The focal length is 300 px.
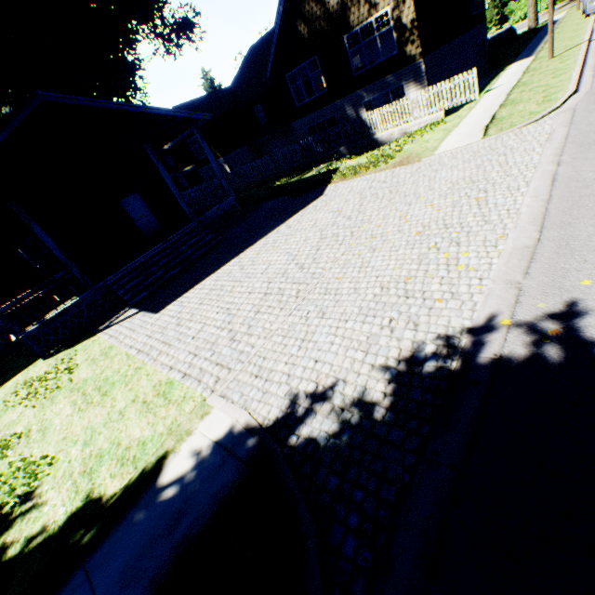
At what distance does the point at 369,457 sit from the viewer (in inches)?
119

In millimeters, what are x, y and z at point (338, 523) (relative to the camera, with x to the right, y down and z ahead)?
(373, 2039, 2680)

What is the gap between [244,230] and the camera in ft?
42.4

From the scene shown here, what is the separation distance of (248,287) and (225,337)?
1.89 m

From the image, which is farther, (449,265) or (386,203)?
(386,203)

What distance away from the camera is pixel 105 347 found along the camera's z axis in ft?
28.6

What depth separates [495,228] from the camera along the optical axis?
206 inches

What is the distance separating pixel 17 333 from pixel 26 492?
6.78m

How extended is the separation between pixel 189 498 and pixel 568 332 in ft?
15.1

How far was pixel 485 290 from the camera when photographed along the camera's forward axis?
164 inches

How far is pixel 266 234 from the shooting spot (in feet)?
35.9

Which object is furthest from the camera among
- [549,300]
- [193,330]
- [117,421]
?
[193,330]

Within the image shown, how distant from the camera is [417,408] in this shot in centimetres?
322

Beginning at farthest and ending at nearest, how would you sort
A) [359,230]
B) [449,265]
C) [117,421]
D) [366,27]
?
1. [366,27]
2. [359,230]
3. [117,421]
4. [449,265]

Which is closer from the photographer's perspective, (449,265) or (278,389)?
(278,389)

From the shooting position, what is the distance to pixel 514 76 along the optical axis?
14328mm

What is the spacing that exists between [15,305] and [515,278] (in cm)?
1777

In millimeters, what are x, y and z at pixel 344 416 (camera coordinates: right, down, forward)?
(553, 1397, 3506)

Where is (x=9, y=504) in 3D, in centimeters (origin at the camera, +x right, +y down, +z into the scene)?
(-471, 338, 487)

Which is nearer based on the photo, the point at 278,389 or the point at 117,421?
the point at 278,389

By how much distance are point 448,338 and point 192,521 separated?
3.62m

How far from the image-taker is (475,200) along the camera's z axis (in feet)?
20.3

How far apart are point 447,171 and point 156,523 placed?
971 cm
